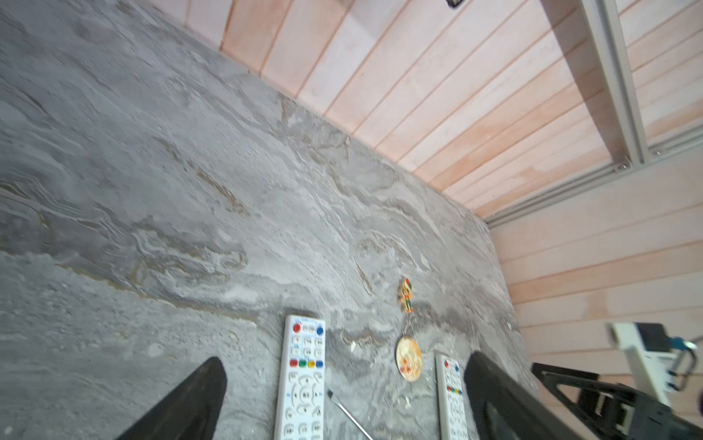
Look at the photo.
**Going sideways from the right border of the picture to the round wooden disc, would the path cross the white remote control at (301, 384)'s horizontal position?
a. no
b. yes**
a.

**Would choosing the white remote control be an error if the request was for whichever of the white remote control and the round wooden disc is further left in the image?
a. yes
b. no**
b.

